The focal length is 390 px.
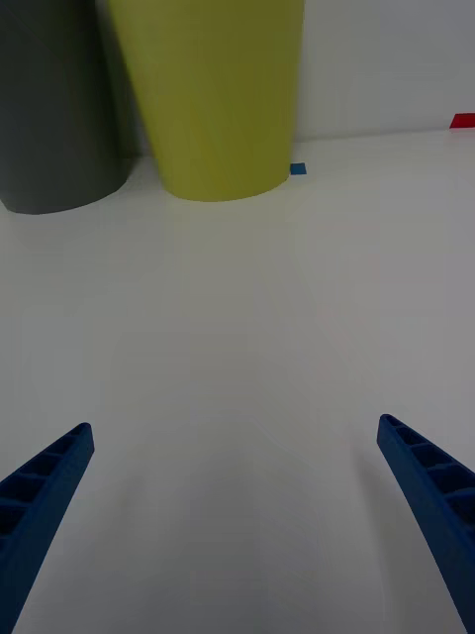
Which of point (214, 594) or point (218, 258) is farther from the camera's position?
point (218, 258)

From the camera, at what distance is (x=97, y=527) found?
17.1 cm

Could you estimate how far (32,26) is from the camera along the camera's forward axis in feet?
1.09

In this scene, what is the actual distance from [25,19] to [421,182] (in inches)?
16.02

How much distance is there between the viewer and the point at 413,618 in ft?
0.45

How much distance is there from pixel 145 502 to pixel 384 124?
572mm

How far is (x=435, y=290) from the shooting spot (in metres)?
0.28

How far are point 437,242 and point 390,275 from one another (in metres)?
0.07

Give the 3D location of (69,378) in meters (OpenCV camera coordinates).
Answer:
(-0.102, 0.037, 0.242)

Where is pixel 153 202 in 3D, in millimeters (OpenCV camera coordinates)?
(-90, -133, 440)

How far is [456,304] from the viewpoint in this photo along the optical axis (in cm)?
26.4

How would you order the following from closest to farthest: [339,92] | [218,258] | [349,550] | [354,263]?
[349,550], [354,263], [218,258], [339,92]

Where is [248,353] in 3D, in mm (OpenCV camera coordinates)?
(10, 21, 246)

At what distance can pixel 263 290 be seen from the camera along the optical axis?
295 millimetres

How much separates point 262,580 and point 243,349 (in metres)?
0.13

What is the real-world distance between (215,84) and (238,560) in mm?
364

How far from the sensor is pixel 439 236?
33.2 centimetres

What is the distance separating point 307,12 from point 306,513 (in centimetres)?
52.8

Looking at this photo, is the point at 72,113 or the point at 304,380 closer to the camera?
the point at 304,380

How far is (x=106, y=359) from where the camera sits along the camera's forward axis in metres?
0.25

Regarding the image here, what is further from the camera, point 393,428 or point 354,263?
point 354,263

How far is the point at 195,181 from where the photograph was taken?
1.371ft

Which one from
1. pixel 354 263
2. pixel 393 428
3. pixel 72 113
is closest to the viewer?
pixel 393 428
